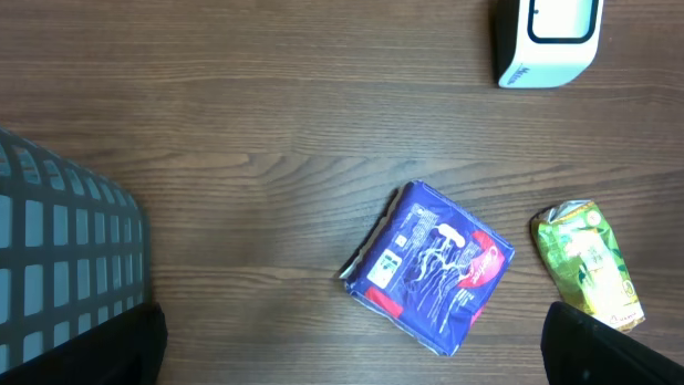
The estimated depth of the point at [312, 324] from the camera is 0.385 metres.
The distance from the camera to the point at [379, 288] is 0.334 metres.
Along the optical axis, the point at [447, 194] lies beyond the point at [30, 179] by 0.207 metres.
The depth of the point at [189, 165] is 0.400 metres.
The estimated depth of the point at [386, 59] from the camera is 0.424 metres.
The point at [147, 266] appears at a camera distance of 0.376 metres.
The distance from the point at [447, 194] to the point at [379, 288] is 0.143 metres.
